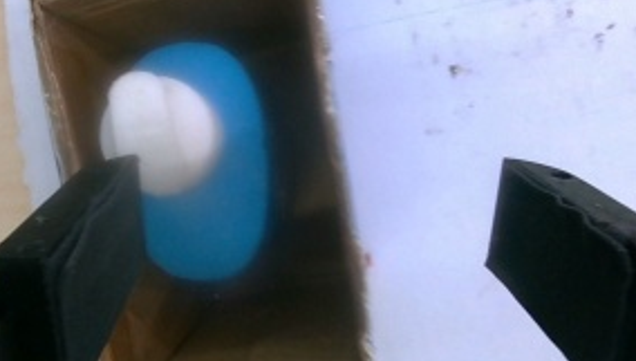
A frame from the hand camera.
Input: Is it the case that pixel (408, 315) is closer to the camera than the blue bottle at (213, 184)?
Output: no
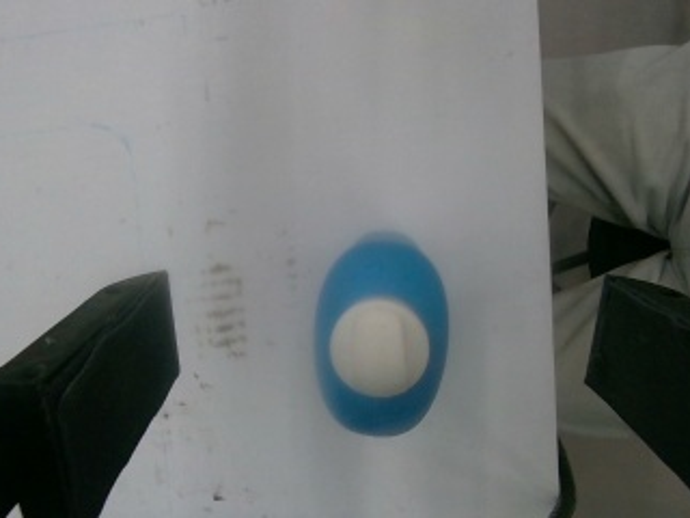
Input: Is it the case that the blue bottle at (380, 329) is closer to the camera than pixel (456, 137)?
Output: yes
